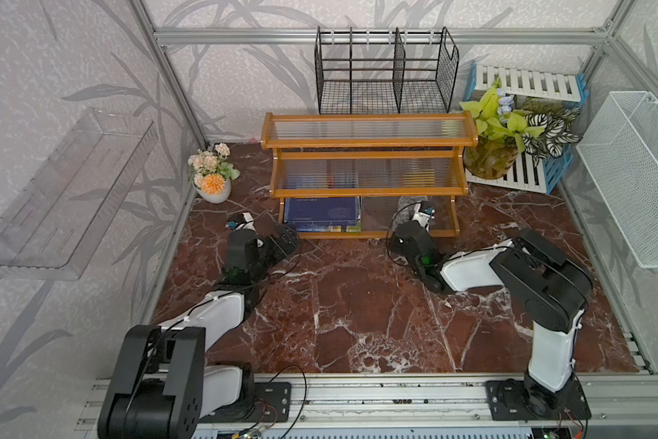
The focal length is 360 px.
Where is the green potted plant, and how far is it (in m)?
(501, 133), 0.927 m
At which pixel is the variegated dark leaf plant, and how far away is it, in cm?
(555, 120), 91.3 cm
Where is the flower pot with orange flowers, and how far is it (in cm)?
(212, 176), 99.9 cm
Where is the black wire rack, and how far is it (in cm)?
(359, 70), 107.1 cm
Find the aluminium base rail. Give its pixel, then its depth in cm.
(642, 397), 77.1 cm
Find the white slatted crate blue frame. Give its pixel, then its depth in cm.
(527, 88), 98.7 cm
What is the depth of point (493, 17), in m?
0.951
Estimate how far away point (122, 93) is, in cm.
87.4
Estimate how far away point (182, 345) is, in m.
0.444
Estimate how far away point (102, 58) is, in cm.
80.7
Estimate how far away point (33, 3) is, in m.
0.635
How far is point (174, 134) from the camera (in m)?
1.109
